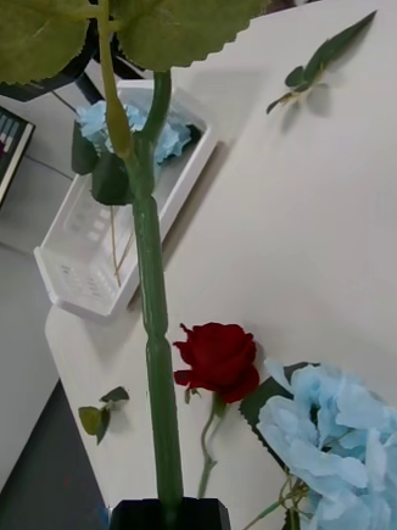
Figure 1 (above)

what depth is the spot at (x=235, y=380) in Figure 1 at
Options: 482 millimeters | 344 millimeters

482 millimeters

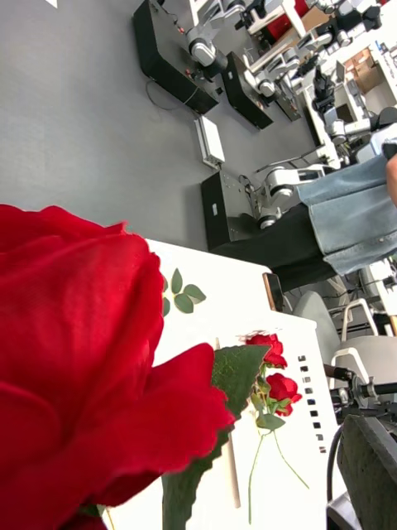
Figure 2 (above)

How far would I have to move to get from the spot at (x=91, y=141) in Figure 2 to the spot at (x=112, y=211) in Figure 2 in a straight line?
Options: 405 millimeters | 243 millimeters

405 millimeters

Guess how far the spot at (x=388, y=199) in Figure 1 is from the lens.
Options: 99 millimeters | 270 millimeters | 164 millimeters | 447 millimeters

447 millimeters

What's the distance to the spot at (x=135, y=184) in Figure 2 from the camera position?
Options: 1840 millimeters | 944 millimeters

1840 millimeters

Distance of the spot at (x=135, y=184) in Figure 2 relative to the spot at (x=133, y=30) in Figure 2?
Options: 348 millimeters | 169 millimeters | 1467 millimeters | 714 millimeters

1467 millimeters

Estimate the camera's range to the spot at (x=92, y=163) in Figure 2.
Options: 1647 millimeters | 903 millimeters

1647 millimeters

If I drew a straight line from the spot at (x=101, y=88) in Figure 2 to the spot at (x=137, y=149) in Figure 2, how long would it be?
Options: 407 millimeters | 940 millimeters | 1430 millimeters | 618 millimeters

407 millimeters

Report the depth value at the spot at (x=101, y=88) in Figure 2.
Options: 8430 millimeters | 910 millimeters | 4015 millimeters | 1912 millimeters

1912 millimeters

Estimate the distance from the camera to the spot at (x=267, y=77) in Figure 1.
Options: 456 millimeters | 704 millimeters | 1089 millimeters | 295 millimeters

704 millimeters

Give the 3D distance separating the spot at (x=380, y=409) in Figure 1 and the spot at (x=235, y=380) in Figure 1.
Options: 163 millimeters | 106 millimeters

163 millimeters

